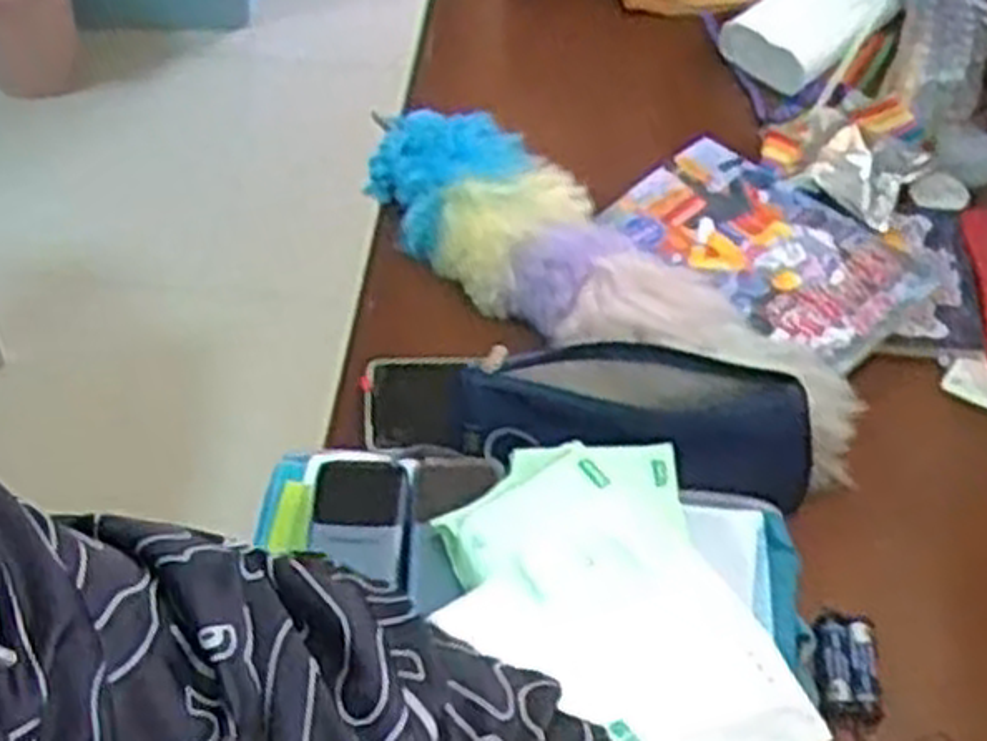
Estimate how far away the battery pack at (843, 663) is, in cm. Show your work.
Edges: (839, 612), (850, 727)
True size ≈ 6.5 cm
Size in the image = sqrt((850 - 839)^2 + (727 - 612)^2) = 116 px
Focal length ≈ 1230 px
Distance = focal length * true size / size in the image = 1230 * 6.5 / 116 = 68.9 cm
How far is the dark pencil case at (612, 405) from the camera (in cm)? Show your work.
Edges: (456, 381), (812, 444)
True size ≈ 21.9 cm
Size in the image = sqrt((812 - 456)^2 + (444 - 381)^2) = 362 px
Distance = focal length * true size / size in the image = 1230 * 21.9 / 362 = 74.4 cm
